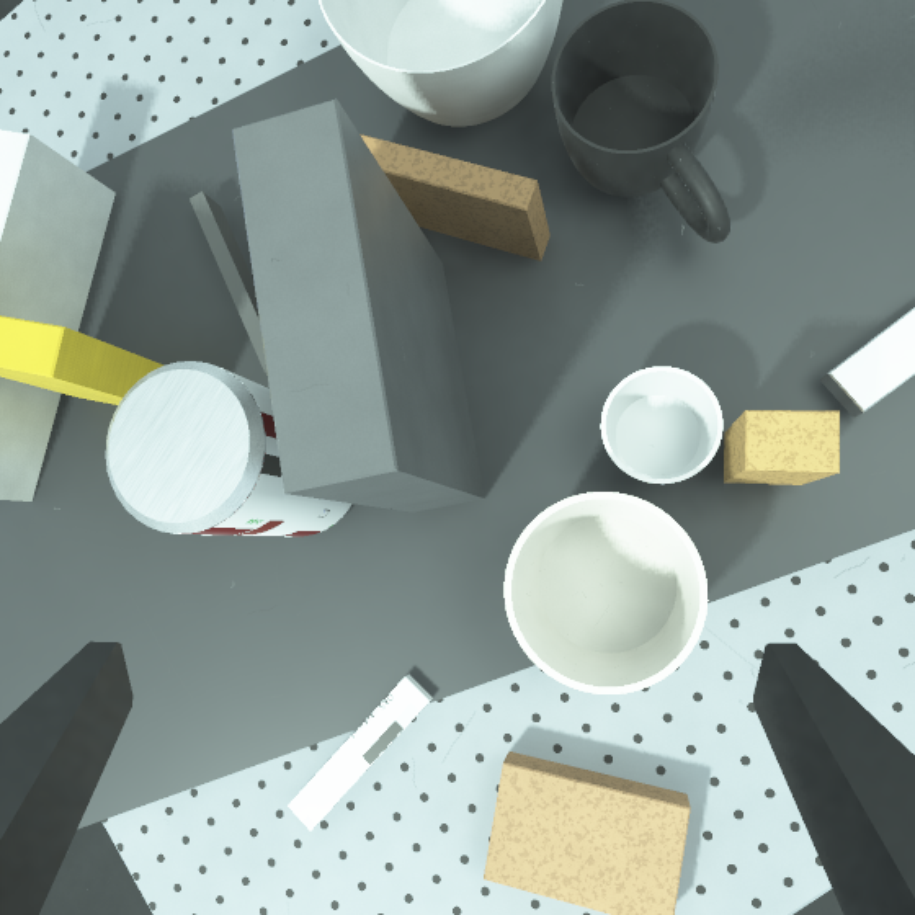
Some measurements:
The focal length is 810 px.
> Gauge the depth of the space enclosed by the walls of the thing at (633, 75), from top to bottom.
0.05 meters.
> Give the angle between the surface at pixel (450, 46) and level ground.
0 degrees.
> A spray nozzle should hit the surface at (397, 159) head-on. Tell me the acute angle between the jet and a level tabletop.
90 degrees.
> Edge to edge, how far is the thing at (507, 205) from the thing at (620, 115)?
0.03 meters.
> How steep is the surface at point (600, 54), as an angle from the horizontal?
85 degrees.
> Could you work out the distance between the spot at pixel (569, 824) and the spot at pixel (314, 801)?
0.12 meters.
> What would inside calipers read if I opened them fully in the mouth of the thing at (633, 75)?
0.07 meters.
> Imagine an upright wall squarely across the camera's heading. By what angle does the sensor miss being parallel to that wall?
77 degrees.
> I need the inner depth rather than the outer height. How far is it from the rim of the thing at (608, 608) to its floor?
0.06 meters.
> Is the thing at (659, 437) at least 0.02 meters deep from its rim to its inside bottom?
Yes.
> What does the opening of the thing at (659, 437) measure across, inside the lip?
0.05 meters.
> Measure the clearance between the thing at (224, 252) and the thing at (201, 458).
0.02 meters.
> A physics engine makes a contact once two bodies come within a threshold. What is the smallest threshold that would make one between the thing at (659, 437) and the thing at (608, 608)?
0.01 meters.
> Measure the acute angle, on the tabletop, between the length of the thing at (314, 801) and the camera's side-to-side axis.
47 degrees.
